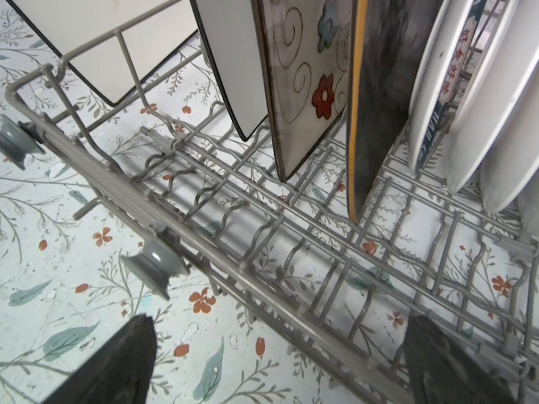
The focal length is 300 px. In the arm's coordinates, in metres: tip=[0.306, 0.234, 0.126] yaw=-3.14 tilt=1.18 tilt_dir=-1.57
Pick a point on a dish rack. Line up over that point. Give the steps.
Dish rack: pixel (291, 218)
Spot straight below the gripper: (276, 383)
Gap right in the image ≈ 0.012 m
Gap up in the image ≈ 0.105 m
Image right, in the arm's axes = (cos(yaw), sin(yaw)) = (cos(-3.14), sin(-3.14)) = (-1.000, -0.002)
Image up, in the arm's axes = (-sin(yaw), cos(yaw)) = (0.002, -1.000)
Move = gap right · image right + gap up · image up = 0.012 · (-1.000, -0.002) + 0.105 · (0.002, -1.000) = (-0.012, -0.105) m
New position = tip + move = (0.306, 0.234) + (-0.012, -0.105) = (0.294, 0.129) m
Length of the move = √((-0.012)² + (-0.105)²) = 0.106 m
Lined up before moving (within 0.02 m)? 0.106 ≥ 0.02, so no
